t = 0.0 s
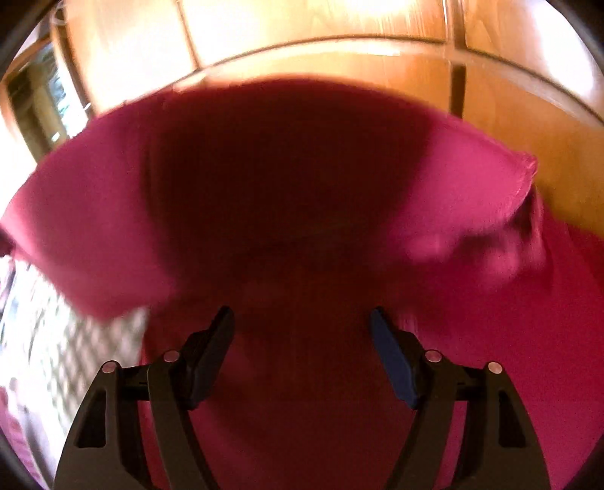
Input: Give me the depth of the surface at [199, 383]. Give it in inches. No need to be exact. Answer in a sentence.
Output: I'd say 3 in.
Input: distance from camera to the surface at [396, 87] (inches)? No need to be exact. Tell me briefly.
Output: Roughly 10 in.
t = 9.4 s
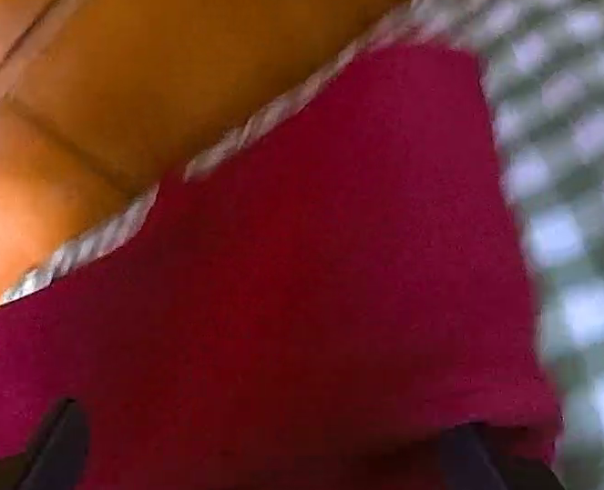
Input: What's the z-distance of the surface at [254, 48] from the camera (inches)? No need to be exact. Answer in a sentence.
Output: I'd estimate 16 in.
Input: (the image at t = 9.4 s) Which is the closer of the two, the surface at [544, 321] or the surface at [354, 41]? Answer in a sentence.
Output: The surface at [544, 321] is nearer.
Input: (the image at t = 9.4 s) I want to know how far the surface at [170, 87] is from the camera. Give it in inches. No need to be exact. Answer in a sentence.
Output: I'd estimate 16 in.
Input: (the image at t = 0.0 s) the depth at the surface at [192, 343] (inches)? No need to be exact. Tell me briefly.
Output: About 3 in.
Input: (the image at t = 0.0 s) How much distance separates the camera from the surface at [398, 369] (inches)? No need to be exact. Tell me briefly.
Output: About 3 in from the camera.
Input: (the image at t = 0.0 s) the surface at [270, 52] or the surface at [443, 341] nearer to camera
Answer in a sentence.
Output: I'd say the surface at [443, 341].
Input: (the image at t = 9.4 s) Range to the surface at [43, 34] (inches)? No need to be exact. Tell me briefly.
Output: 14 in or so.
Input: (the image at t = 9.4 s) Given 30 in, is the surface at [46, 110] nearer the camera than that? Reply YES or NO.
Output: YES.
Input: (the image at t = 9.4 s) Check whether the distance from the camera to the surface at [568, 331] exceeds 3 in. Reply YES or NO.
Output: YES.
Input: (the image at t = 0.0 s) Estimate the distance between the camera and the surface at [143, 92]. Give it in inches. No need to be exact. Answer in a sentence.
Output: It's roughly 15 in from the lens.
